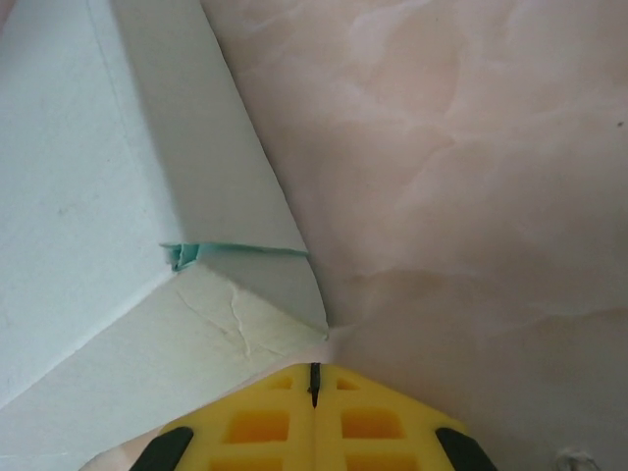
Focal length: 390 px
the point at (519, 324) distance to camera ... 7.6cm
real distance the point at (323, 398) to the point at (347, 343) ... 2.4cm
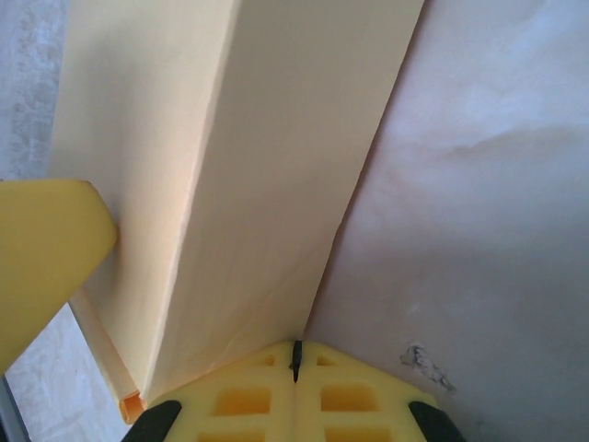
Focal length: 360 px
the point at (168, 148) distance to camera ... 6.3cm
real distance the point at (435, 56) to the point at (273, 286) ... 6.0cm
